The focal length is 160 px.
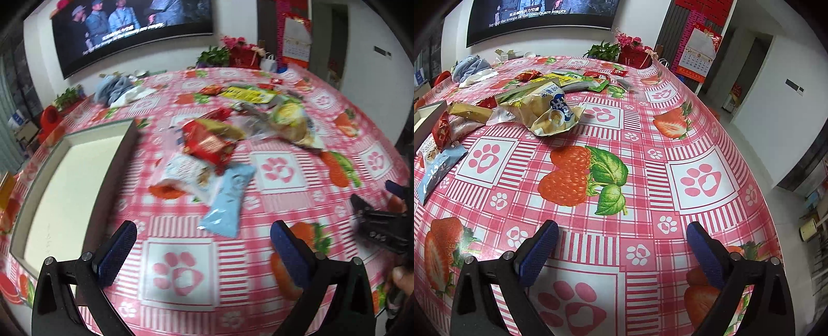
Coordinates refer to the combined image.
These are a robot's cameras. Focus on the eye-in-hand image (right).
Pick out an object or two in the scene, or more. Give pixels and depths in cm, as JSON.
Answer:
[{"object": "worktop", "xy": [672, 145], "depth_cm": 21.0}]

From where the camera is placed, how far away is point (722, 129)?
0.480ft

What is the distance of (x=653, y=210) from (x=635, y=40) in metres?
1.532

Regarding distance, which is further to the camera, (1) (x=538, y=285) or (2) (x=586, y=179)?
(2) (x=586, y=179)

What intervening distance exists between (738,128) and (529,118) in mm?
2889

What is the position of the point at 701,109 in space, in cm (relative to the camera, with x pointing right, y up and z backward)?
(11.0, 9.4, -19.0)

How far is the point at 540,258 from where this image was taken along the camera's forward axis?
7.6 centimetres

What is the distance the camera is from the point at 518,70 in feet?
1.089

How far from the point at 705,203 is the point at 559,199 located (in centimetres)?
14.0

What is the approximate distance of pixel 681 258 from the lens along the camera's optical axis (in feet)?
0.383

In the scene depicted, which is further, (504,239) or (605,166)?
(605,166)

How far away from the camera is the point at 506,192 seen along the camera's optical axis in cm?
11.9

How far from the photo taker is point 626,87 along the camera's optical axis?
1.036 feet

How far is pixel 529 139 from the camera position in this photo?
165 millimetres

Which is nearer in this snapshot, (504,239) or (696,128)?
(504,239)

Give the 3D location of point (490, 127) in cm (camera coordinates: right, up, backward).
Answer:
(-19.0, 7.1, -16.3)

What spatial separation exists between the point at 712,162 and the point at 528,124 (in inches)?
8.60

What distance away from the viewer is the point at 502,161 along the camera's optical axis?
0.444 ft
